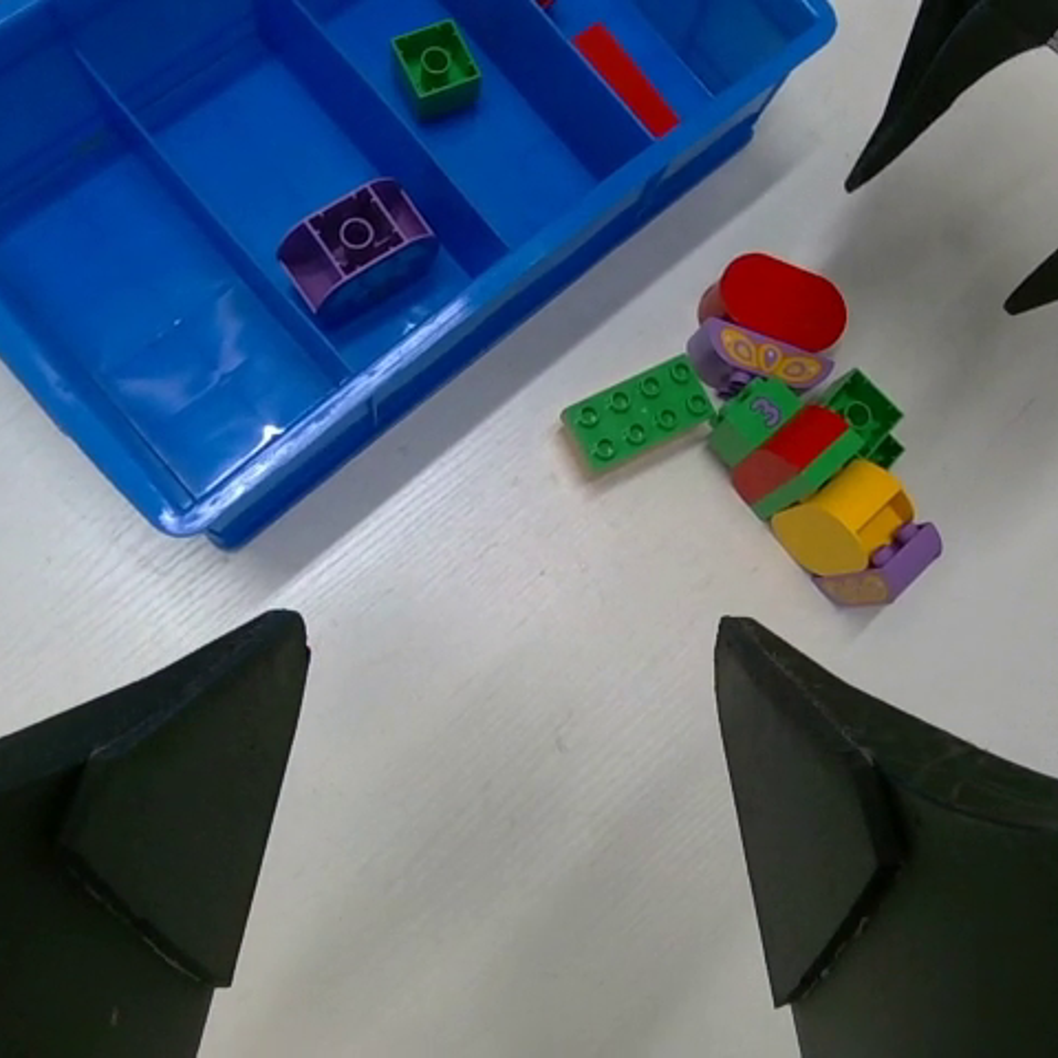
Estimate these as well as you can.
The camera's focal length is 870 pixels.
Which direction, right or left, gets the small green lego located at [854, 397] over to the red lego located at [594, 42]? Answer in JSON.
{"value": "left"}
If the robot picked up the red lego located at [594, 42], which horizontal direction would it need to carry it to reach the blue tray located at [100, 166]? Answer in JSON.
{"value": "left"}
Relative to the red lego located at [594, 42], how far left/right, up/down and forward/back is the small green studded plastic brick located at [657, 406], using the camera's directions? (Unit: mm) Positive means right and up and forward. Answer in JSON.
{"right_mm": 27, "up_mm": -172, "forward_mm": -13}
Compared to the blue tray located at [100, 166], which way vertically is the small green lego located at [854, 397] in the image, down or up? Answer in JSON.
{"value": "down"}
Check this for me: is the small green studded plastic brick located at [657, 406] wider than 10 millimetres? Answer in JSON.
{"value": true}
